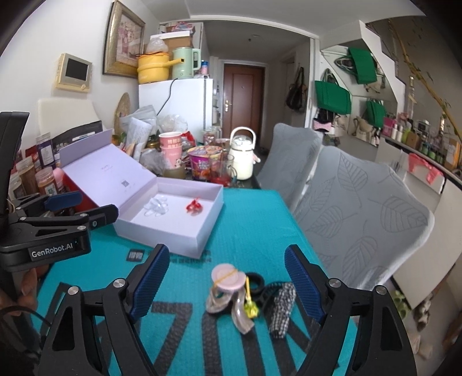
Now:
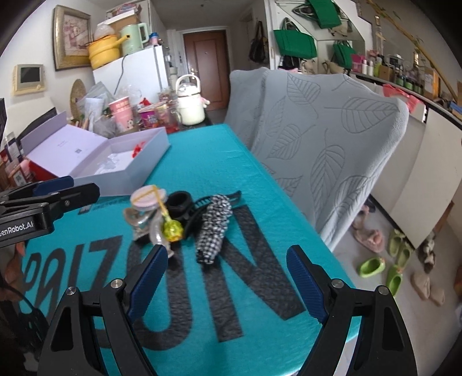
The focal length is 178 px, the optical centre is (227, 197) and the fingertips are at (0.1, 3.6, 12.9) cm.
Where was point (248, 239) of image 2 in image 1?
[305, 320]
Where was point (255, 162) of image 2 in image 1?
[308, 247]
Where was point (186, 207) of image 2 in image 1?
[261, 290]
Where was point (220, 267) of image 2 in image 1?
[285, 340]
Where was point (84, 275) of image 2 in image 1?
[148, 335]
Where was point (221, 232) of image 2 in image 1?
[289, 315]
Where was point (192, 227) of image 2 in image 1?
[265, 308]
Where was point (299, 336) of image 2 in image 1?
out of view
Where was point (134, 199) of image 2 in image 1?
[217, 279]
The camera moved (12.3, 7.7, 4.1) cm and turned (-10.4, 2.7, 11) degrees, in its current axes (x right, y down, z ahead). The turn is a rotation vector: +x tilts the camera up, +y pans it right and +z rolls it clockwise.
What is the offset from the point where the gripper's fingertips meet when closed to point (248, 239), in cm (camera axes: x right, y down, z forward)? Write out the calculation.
Match in image 1: (305, 320)
Lens distortion: too large to triangulate
Depth ~ 21.7 cm
Right of the camera ~ 2.6 cm
Down from the camera ~ 5.3 cm
Offset = (right, down, depth) - fingertips = (2.6, 5.3, 21.7) - (0.1, 3.6, 12.9) = (2.5, 1.7, 8.8) cm
Would the fingertips close on that exact spot? no
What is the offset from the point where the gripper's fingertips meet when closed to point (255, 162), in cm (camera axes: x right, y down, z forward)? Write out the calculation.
Match in image 1: (308, 247)
Lens distortion: too large to triangulate
Depth ~ 34.1 cm
Right of the camera ~ 5.6 cm
Down from the camera ~ -6.7 cm
Offset = (right, down, depth) - fingertips = (5.6, -6.7, 34.1) - (0.1, 3.6, 12.9) = (5.5, -10.3, 21.2) cm
Would the fingertips close on that exact spot? no
